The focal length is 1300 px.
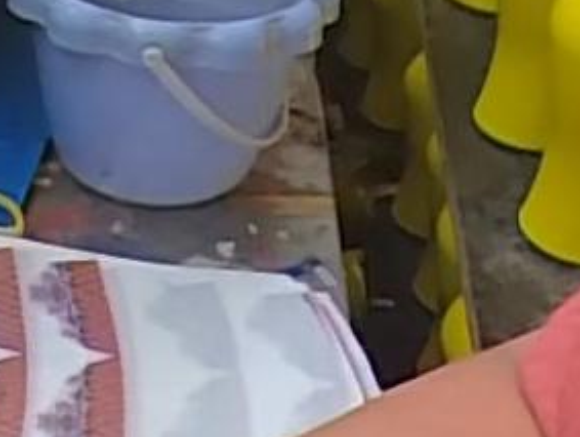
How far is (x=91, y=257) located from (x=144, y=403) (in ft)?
0.312

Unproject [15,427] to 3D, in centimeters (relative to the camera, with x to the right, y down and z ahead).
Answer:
(-10.9, 8.3, 50.8)

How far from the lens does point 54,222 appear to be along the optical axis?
0.634 meters

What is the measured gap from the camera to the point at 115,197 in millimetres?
656

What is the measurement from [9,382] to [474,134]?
48.1 centimetres

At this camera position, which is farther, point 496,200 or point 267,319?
point 496,200

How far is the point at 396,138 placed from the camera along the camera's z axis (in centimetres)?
134.5

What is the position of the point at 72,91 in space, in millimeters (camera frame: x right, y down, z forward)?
(-104, -61, 618)

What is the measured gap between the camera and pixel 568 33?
2.468 feet

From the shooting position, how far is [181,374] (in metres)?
0.553

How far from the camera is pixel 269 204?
0.674 m

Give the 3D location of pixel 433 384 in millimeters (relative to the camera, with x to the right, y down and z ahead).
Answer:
(41, 48, 379)

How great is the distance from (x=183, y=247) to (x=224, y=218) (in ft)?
0.123

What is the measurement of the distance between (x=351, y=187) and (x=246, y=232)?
0.761 metres

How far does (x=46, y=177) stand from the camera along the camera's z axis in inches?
26.24

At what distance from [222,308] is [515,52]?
0.377 m

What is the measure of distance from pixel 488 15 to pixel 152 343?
0.626 meters

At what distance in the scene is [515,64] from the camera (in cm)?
89.5

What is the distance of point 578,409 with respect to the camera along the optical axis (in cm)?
34.3
